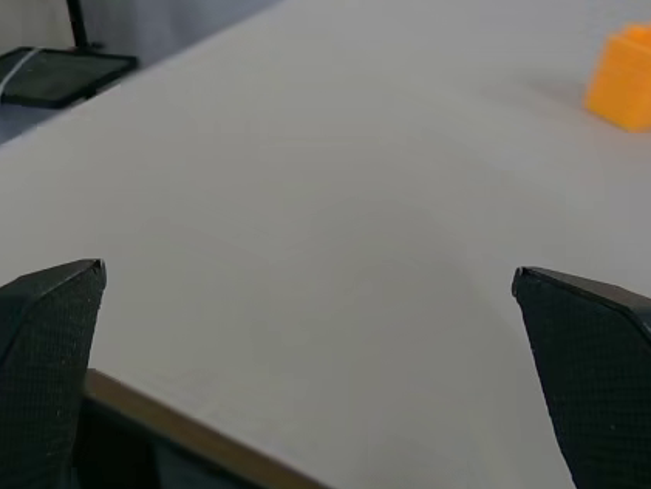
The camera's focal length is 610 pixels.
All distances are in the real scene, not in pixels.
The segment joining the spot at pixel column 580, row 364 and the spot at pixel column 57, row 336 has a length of 71 mm.
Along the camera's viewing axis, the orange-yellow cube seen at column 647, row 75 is 323 mm out.
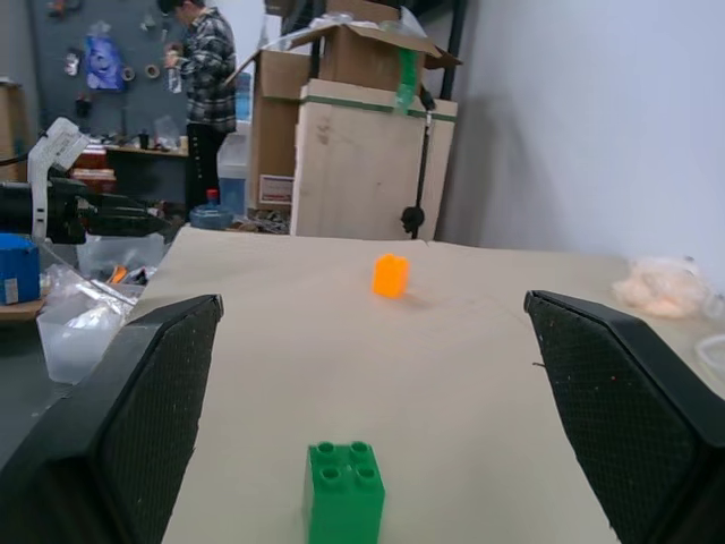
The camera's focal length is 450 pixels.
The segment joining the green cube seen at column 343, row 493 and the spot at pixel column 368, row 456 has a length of 23 mm.
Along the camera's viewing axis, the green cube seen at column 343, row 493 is 191 mm out.
